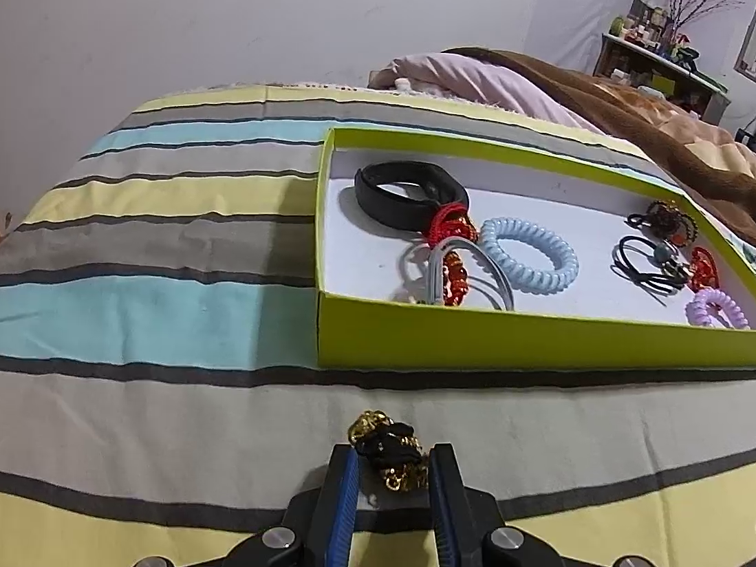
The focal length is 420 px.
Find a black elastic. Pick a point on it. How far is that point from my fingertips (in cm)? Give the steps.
Where the fingertips would meet: at (396, 457), depth ≈ 13.1 cm
Black elastic: at (411, 215), depth ≈ 20.2 cm
Ahead = object depth − fingertip depth = 20.2 − 13.1 = 7.1 cm
Right of the fingertips ≈ 0.7 cm
Down from the fingertips ≈ -10.0 cm
Distance = √(ahead² + right² + down²) = √(7.1² + 0.7² + (-10.0)²) = 12.3 cm
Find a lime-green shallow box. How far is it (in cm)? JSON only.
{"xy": [602, 323], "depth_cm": 14.4}
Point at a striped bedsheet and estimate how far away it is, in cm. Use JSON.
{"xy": [124, 395], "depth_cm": 12.9}
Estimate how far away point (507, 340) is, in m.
0.147
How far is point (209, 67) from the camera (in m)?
0.911
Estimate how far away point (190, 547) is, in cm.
10.2
